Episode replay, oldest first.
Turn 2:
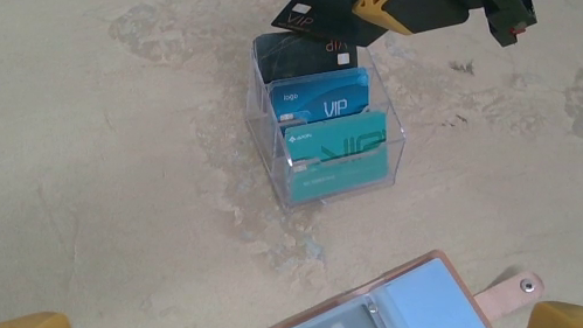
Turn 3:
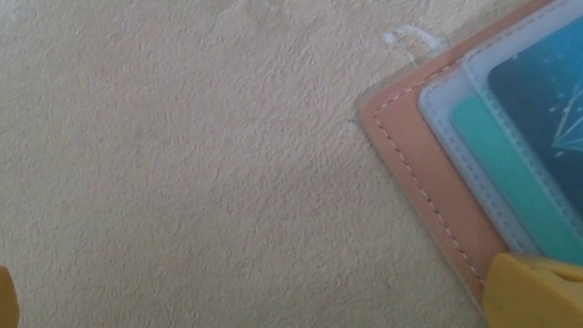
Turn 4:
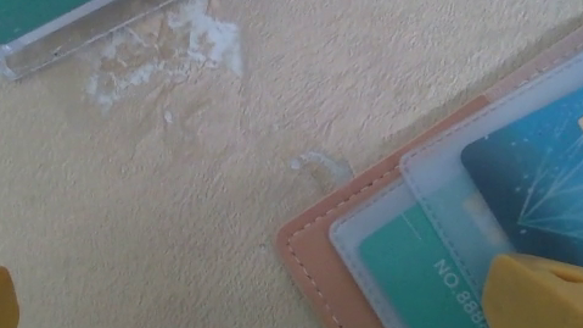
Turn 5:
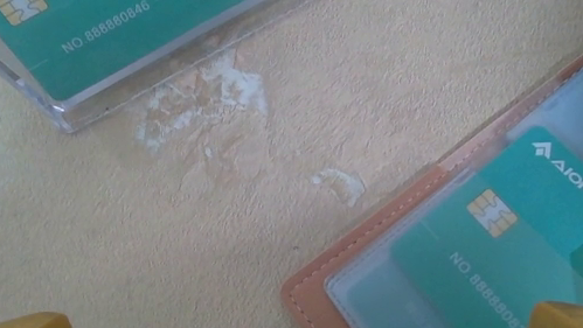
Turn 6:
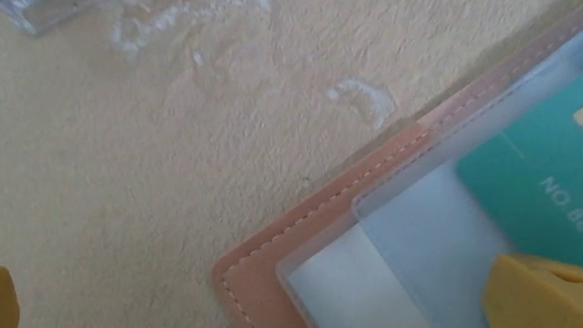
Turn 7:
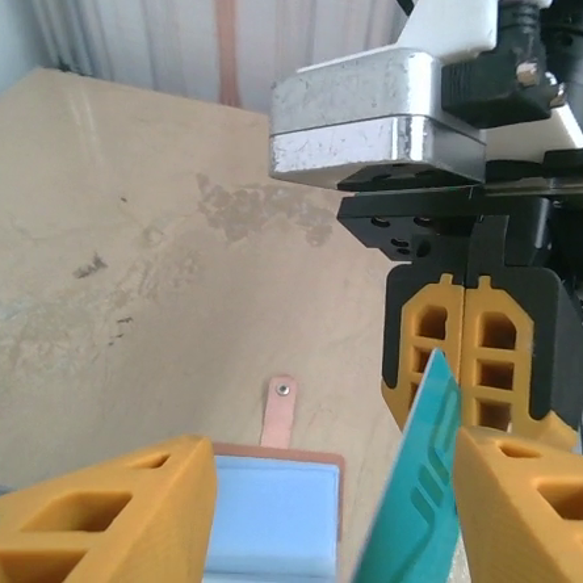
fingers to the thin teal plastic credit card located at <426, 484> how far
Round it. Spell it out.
five centimetres
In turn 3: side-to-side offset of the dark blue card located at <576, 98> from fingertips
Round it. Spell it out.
six centimetres right
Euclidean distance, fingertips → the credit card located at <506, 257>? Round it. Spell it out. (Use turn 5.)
six centimetres
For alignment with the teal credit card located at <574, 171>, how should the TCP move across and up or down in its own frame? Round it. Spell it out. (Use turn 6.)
six centimetres right / two centimetres up
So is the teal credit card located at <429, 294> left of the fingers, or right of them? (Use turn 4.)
right
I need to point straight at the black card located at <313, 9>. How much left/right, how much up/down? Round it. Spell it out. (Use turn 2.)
one centimetre right / three centimetres up
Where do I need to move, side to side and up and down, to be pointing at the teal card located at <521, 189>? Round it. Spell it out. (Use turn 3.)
five centimetres right / two centimetres up
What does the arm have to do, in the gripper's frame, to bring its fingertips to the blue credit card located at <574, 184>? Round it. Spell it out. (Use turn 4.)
seven centimetres right / two centimetres up / one centimetre forward
